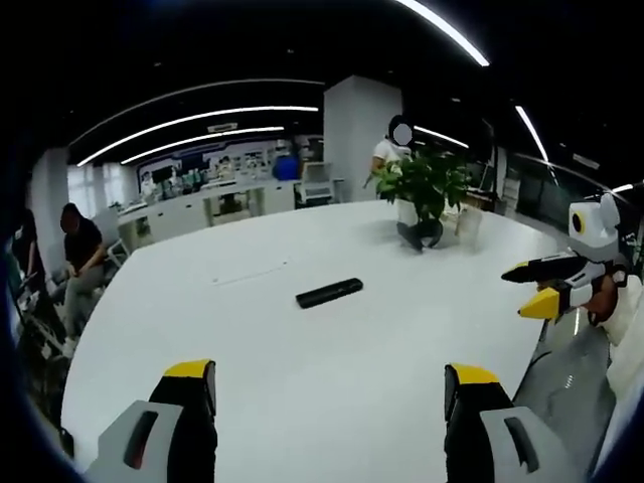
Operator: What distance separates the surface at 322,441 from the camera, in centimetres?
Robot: Approx. 18.0 cm.
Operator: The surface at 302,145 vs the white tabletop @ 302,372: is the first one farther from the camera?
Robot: Yes.
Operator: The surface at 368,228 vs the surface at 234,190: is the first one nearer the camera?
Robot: Yes.
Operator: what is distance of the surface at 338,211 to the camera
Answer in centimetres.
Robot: Approx. 106.4 cm.
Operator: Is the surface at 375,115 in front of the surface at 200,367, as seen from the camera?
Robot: No.
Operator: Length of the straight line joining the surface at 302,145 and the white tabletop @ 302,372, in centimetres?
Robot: Approx. 503.6 cm.
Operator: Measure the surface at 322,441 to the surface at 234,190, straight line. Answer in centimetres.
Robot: Approx. 258.6 cm.
